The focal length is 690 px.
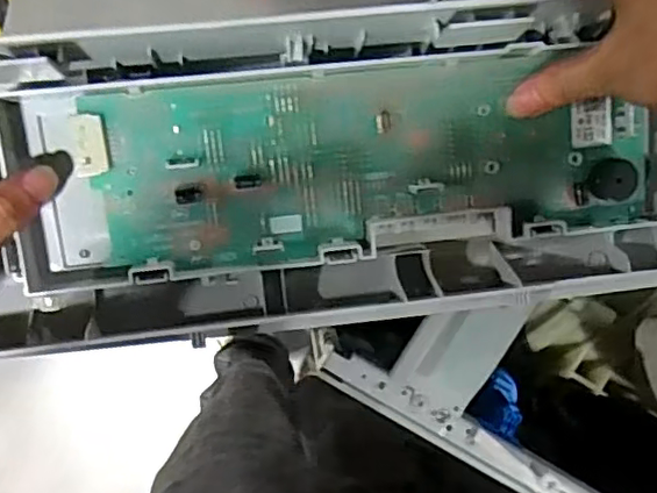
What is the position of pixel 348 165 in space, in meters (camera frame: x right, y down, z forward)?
(0.010, -0.039, 0.338)

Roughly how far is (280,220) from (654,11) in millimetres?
183

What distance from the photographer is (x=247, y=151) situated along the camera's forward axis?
0.330 m

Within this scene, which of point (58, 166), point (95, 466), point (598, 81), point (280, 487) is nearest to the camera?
point (598, 81)

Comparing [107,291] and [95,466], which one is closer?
[107,291]

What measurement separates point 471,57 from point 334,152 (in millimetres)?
80

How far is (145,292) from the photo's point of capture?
35.8 centimetres

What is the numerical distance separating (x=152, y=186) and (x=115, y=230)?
2.8cm

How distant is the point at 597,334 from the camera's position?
0.545m

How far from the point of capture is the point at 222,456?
517mm

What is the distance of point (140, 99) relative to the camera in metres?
0.317

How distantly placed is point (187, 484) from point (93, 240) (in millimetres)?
236

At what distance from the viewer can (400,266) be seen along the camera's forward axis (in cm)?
37.0

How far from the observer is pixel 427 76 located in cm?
33.5

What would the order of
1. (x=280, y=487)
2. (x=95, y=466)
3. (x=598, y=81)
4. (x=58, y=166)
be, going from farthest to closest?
(x=95, y=466) → (x=280, y=487) → (x=58, y=166) → (x=598, y=81)

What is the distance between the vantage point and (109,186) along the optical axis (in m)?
0.326

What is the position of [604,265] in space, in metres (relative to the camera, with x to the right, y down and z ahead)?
(0.152, 0.011, 0.378)

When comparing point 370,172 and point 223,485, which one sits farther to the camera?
point 223,485

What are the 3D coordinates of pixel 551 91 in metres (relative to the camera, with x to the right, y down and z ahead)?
(0.105, -0.073, 0.325)

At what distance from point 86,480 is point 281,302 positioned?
3.461 ft

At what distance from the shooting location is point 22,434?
3.925ft

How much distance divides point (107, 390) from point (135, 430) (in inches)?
3.68

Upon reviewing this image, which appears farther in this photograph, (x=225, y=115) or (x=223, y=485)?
(x=223, y=485)
